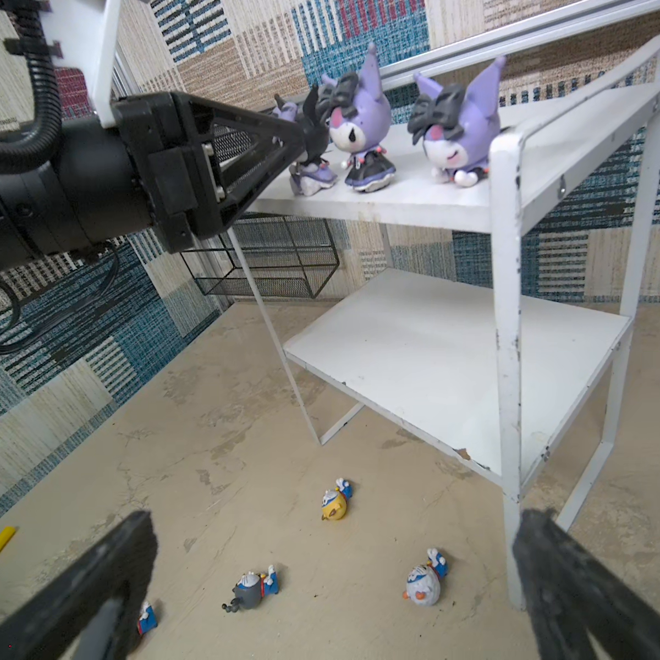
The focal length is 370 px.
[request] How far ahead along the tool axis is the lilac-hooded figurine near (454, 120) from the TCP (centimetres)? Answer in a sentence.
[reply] The lilac-hooded figurine near (454, 120) lies ahead of the gripper tips, along the gripper axis, by 11.9 cm.
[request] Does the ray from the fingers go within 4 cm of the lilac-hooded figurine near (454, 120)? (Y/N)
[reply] N.
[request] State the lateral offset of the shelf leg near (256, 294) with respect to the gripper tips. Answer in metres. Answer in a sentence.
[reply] Lining my fingers up with the shelf leg near (256, 294) takes a sideways move of 0.082 m to the left.
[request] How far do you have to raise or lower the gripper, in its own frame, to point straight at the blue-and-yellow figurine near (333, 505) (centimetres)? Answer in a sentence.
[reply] The gripper's vertical error to the blue-and-yellow figurine near (333, 505), expressed in its own frame, is 27.0 cm down.
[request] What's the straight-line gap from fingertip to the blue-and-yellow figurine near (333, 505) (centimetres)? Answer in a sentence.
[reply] The distance from the fingertips to the blue-and-yellow figurine near (333, 505) is 35.3 cm.
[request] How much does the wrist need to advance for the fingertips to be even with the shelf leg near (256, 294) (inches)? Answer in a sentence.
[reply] The remaining forward travel before the fingers are even with the shelf leg near (256, 294) is 12.3 in.
